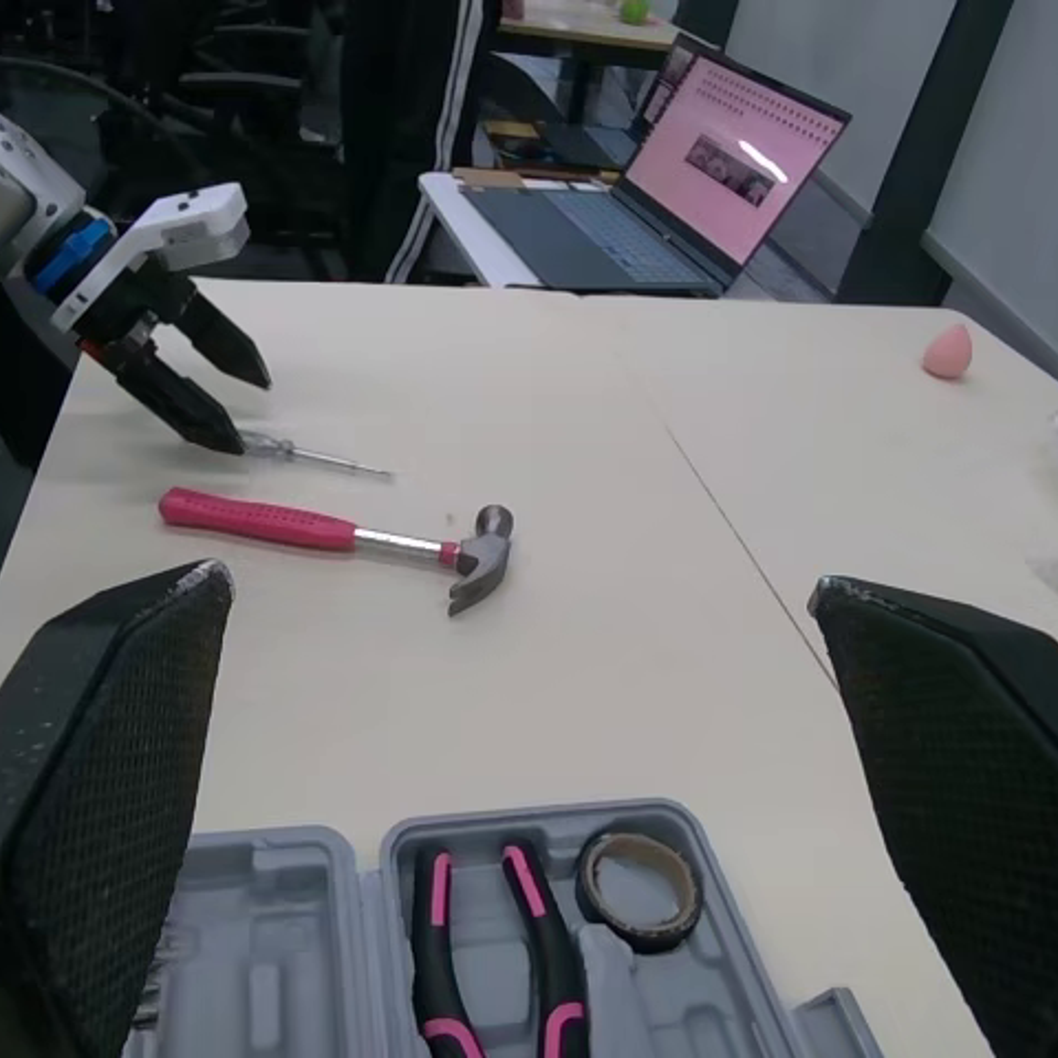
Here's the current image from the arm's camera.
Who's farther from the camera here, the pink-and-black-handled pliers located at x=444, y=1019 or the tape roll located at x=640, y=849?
The tape roll

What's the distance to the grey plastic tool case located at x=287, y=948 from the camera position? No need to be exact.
28 centimetres

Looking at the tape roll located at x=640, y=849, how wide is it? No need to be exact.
4 centimetres

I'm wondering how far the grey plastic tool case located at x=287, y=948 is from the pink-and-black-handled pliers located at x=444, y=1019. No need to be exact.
6 centimetres

